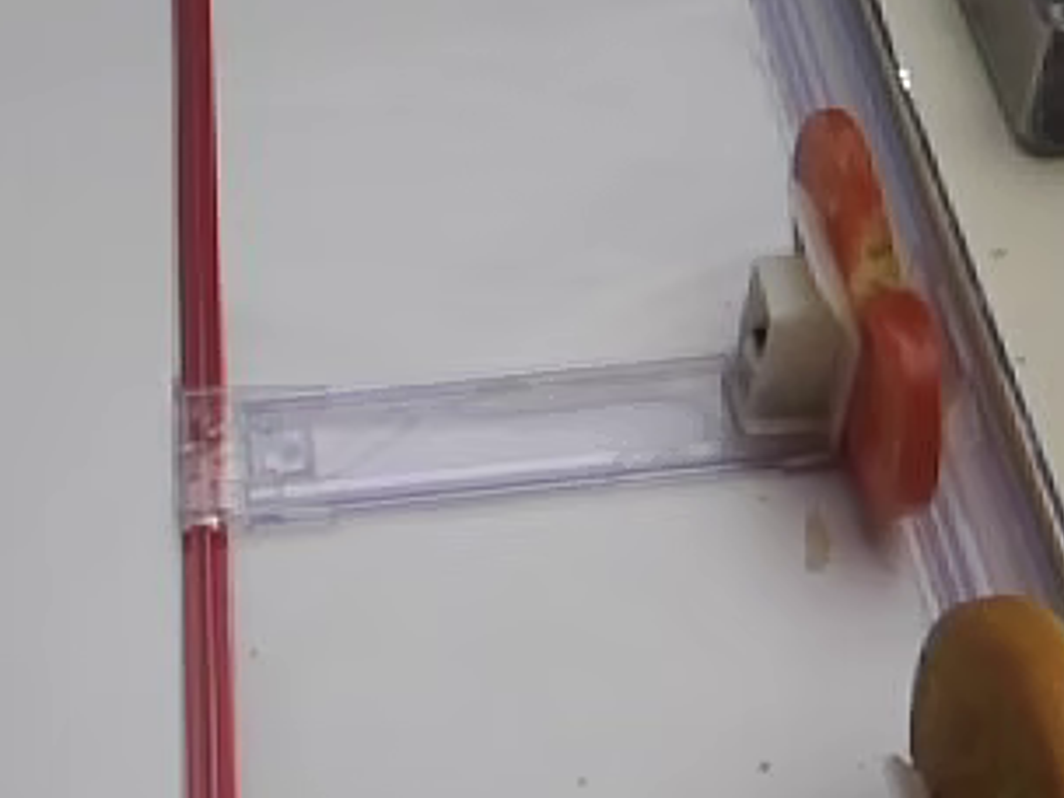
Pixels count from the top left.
Query: How long would the tomato slice at pixel (x=894, y=428) be if I held it up to a ruler, in inches? Leave out the unit.
Result: 1.9
